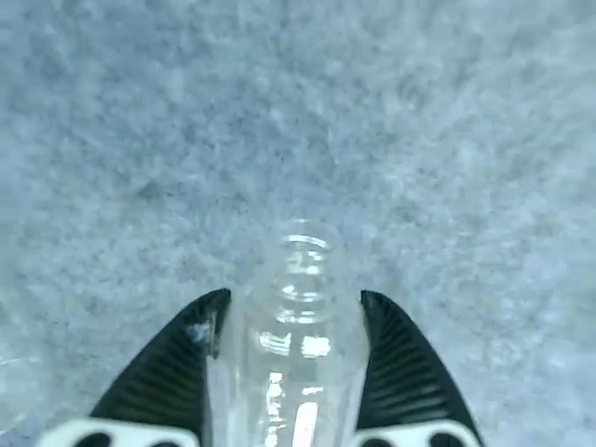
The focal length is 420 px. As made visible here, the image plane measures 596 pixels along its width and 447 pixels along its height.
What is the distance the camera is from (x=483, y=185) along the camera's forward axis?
0.12 meters

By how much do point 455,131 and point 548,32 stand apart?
3.0 centimetres

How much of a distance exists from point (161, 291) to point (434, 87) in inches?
4.37

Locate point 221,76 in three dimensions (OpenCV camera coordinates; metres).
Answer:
(-0.023, -0.039, 0.111)

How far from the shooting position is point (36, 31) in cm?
10.9

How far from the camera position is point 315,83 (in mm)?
109

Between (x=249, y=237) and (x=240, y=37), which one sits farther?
(x=249, y=237)

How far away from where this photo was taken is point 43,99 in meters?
0.12

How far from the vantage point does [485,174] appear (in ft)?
0.39

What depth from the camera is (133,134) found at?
0.12 metres

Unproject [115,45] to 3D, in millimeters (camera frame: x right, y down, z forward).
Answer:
(-50, -46, 109)

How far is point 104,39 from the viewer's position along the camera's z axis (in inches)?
4.28

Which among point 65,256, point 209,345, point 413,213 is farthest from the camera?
point 65,256

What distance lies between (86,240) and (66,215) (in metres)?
0.01

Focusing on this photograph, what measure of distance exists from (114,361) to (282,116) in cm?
12.4

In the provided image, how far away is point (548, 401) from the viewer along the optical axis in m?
0.16

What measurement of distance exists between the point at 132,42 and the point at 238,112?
1.24 inches

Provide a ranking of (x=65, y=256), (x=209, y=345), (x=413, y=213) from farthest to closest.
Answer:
(x=65, y=256), (x=413, y=213), (x=209, y=345)

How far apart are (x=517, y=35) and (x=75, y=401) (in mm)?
214

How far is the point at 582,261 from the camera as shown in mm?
128

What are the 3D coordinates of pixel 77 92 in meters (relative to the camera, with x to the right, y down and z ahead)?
(-0.064, -0.036, 0.116)

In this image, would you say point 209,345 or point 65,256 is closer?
point 209,345

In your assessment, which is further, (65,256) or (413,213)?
(65,256)
